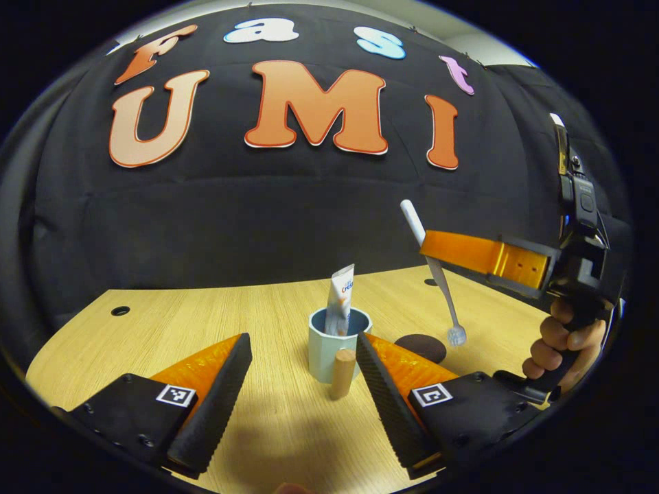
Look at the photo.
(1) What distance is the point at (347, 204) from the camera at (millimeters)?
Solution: Approximately 434 millimeters
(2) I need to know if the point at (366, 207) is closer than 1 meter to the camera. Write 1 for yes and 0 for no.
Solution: 1
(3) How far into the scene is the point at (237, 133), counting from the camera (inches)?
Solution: Approximately 13.0 inches
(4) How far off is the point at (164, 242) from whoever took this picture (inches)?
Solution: Approximately 13.0 inches
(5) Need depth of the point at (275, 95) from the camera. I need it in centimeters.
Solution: Approximately 33.4 centimeters
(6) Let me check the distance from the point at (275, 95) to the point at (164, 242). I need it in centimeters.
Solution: Approximately 40.1 centimeters
